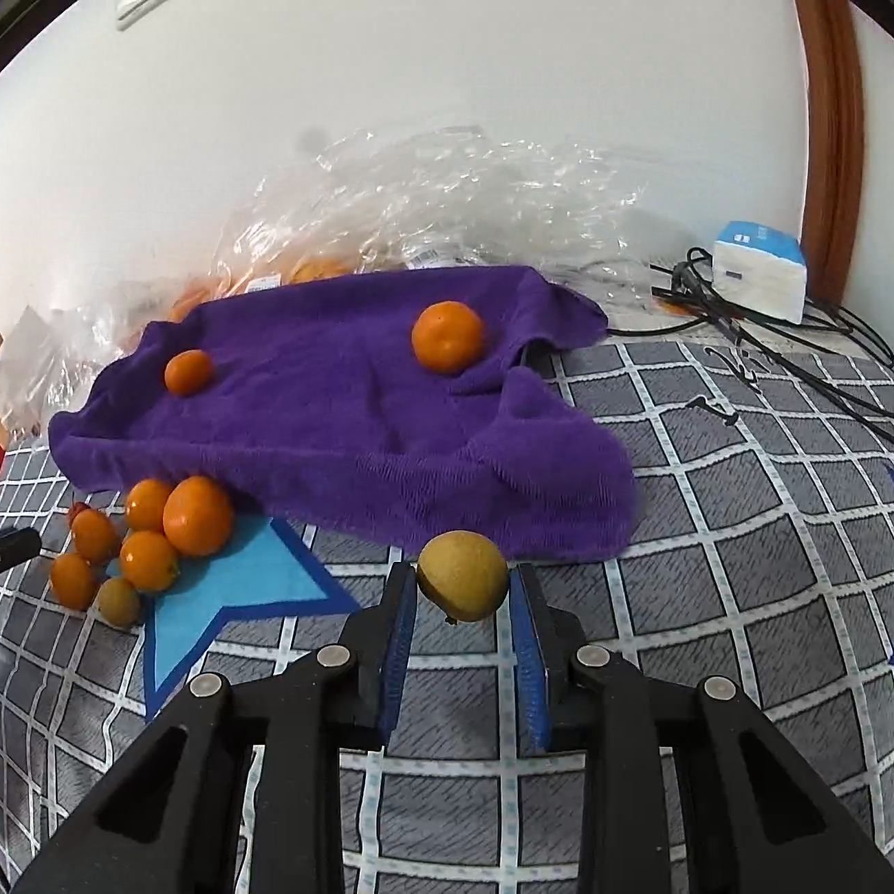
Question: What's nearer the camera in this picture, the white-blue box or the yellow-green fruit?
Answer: The yellow-green fruit

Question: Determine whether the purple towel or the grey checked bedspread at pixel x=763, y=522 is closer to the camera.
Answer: The grey checked bedspread

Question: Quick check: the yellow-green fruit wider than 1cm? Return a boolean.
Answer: True

